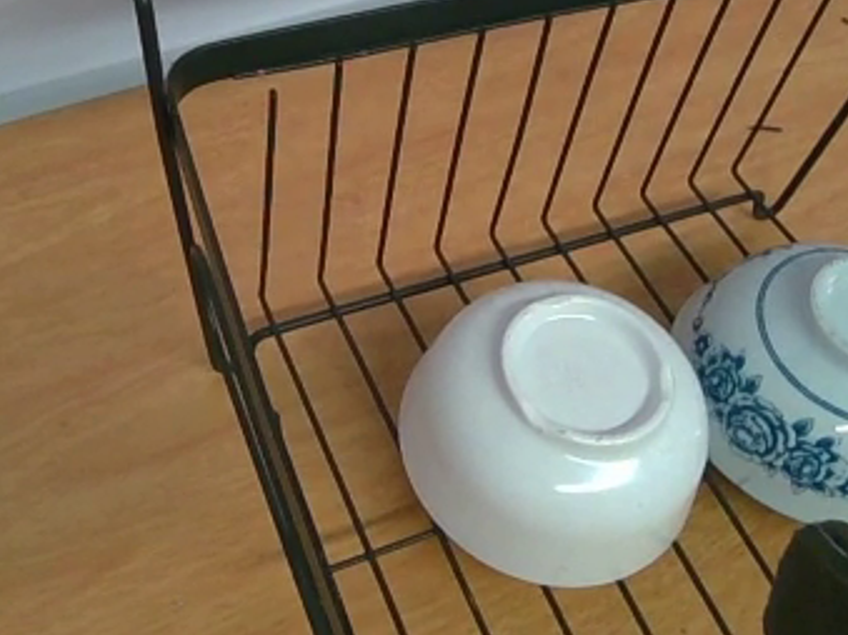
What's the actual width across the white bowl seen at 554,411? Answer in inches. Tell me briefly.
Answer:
4.0 inches or so.
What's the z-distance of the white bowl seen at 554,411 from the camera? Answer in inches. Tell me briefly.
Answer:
About 12.5 inches.
